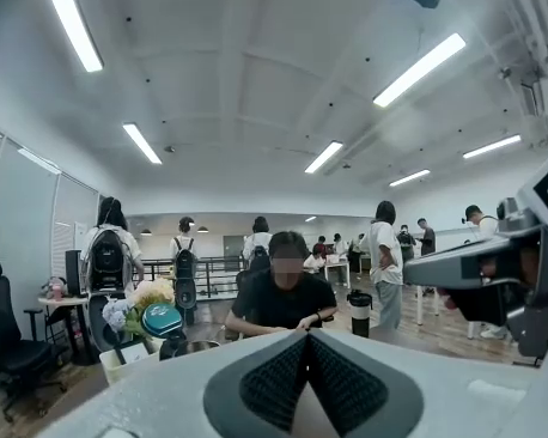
Pick the nearer of the point at (221, 181) and the point at (369, 101).
=> The point at (369, 101).
From the camera's point of view, which is nearer: the point at (361, 117) or the point at (444, 280)?
=> The point at (444, 280).
Please tell me the depth of the point at (217, 175) as seen from the camera. Round it.
=> ~461 cm.
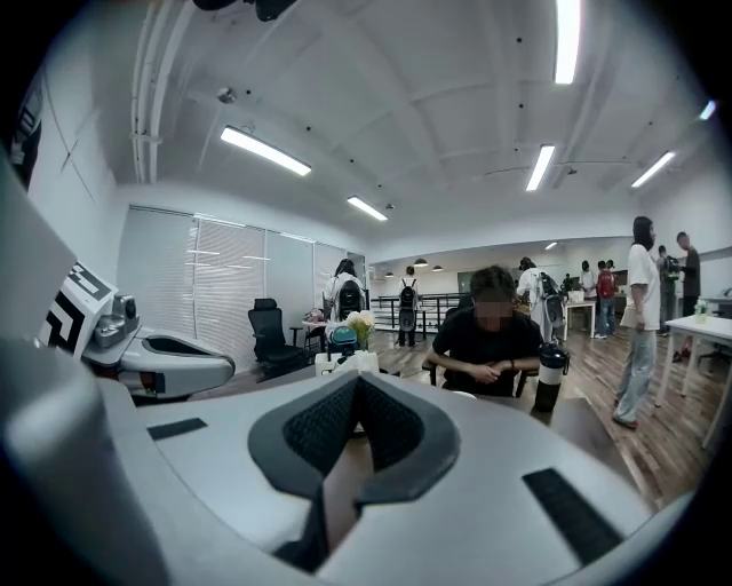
Pick the nearer of the point at (424, 285) and the point at (295, 240).
=> The point at (295, 240).
From the camera's point of view, which is nearer: the point at (245, 321) or the point at (304, 299)?
=> The point at (245, 321).
Please tell me the depth of the point at (408, 199) as seen from the camera. Round it.
=> ~436 cm.
